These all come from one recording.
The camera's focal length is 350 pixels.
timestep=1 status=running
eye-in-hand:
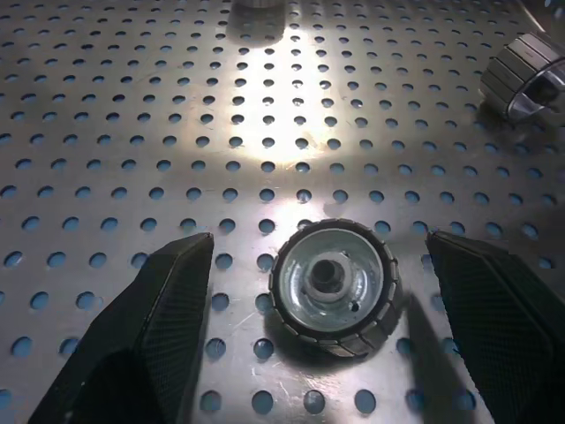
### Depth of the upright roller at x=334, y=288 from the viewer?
94 millimeters

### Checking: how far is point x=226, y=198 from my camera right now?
140 millimeters

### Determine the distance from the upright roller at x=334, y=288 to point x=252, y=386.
38 millimeters

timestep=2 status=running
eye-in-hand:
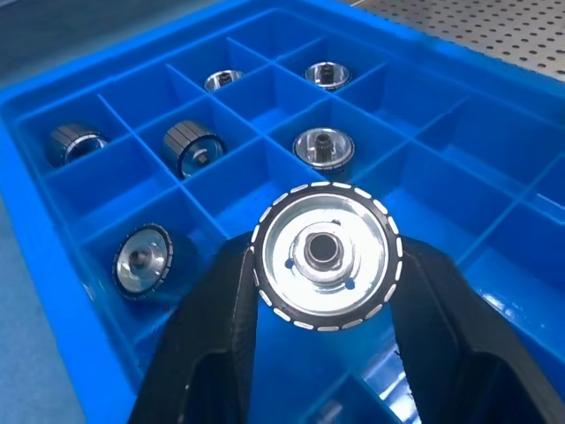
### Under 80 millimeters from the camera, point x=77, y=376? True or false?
false

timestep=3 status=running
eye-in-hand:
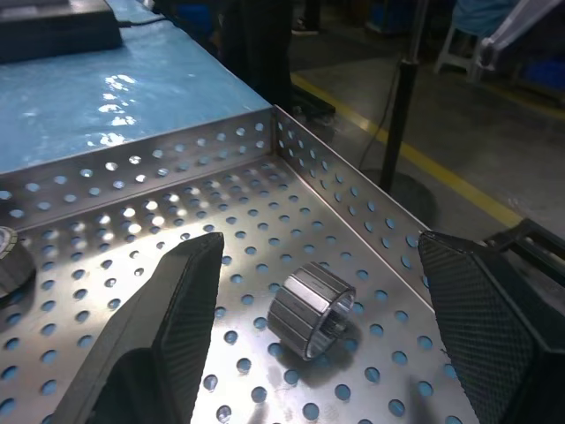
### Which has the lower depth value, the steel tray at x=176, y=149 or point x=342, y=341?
point x=342, y=341

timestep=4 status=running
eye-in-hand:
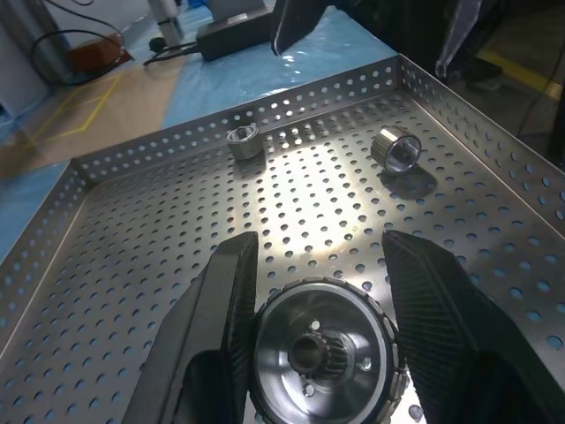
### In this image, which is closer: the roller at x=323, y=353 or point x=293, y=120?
the roller at x=323, y=353

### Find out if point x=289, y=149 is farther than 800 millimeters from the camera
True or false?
false

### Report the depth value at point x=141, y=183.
399 millimeters

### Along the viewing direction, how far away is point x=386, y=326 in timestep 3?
158 millimeters

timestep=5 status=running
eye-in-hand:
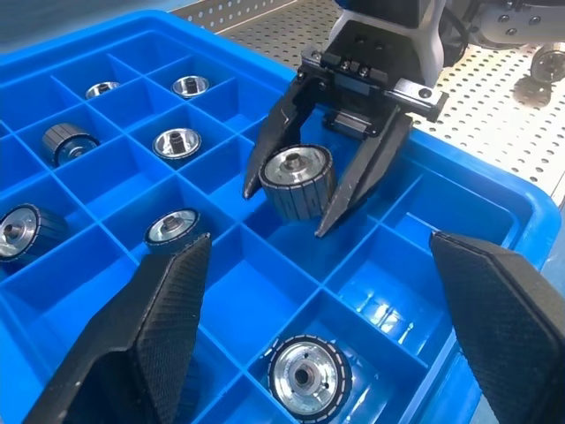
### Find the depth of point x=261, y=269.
204 millimeters

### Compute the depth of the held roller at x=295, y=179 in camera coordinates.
159 millimeters

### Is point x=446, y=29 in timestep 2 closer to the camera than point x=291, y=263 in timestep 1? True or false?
false

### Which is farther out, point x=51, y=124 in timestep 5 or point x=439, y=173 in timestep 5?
point x=51, y=124 in timestep 5

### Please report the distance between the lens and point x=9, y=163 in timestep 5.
240 millimeters

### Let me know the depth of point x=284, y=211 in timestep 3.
219 millimeters

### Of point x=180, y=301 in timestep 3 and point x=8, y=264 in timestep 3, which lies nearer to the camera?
point x=180, y=301 in timestep 3

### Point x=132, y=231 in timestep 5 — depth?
212 millimeters

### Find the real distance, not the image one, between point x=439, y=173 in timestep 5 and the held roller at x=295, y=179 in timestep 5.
102 millimeters

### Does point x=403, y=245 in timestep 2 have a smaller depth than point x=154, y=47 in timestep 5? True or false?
true

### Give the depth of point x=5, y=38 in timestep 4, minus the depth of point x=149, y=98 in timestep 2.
532 millimeters

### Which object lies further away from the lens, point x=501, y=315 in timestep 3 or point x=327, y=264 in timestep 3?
point x=327, y=264 in timestep 3

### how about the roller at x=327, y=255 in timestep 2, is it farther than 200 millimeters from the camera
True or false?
false

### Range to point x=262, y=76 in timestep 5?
267 millimeters

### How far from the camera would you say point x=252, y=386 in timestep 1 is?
99 millimeters

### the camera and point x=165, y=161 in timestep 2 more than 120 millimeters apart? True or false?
true

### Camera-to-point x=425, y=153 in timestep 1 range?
153 millimeters

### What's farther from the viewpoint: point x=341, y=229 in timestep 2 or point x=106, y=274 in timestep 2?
point x=106, y=274 in timestep 2

